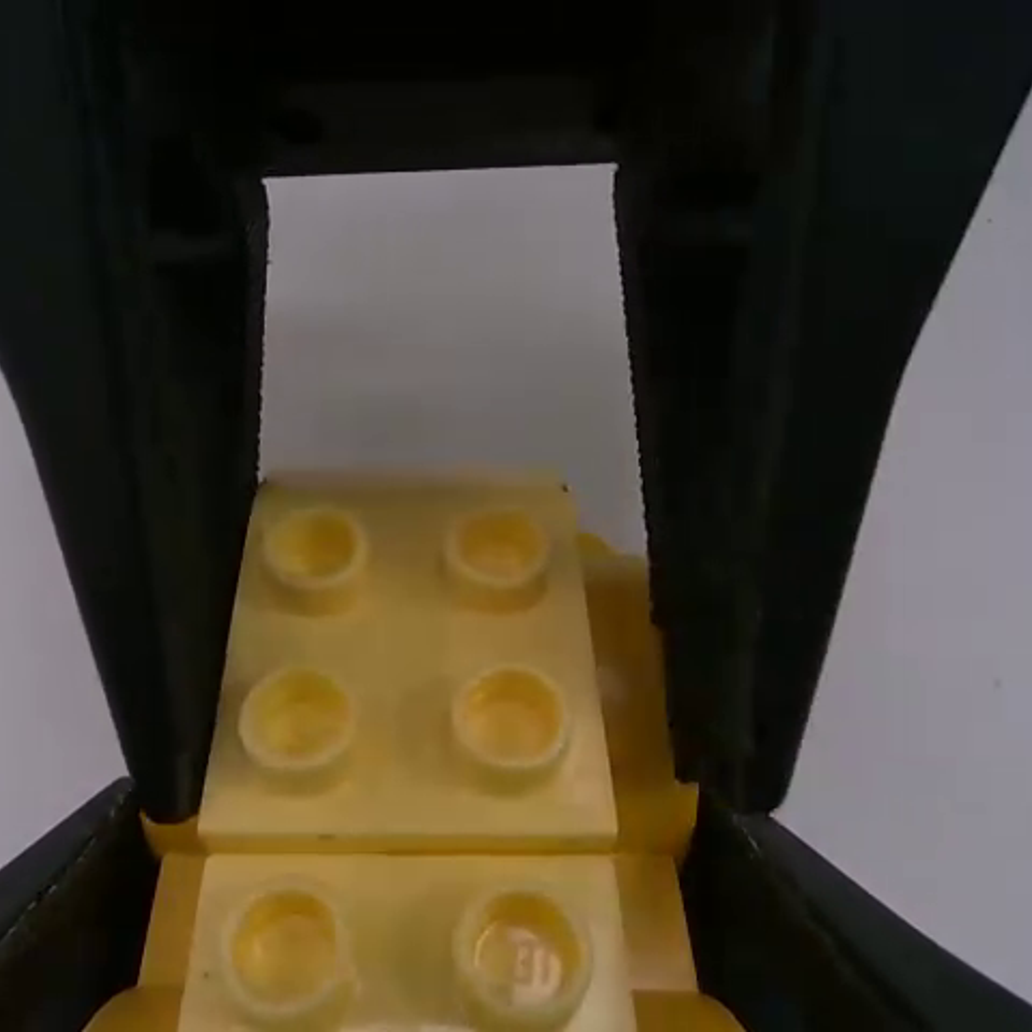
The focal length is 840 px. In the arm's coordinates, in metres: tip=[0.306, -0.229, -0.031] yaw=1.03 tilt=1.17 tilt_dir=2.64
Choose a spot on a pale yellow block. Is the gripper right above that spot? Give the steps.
Pale yellow block: pixel (366, 607)
Spot straight below the gripper: (409, 828)
Error right in the picture ≈ -0.001 m
Error up in the picture ≈ 0.007 m
Picture right, in the arm's axes = (cos(yaw), sin(yaw)) = (cos(1.03), sin(1.03)) = (0.515, 0.857)
Picture up, in the arm's axes = (-sin(yaw), cos(yaw)) = (-0.857, 0.515)
Move = error right × picture right + error up × picture up = -0.001 × (0.515, 0.857) + 0.007 × (-0.857, 0.515) = (-0.007, 0.003) m
New position = tip + move = (0.306, -0.229) + (-0.007, 0.003) = (0.299, -0.226) m
Distance to move = √((-0.007)² + 0.003²) = 0.008 m
Lined up (within 0.02 m)? 0.008 < 0.02, so yes
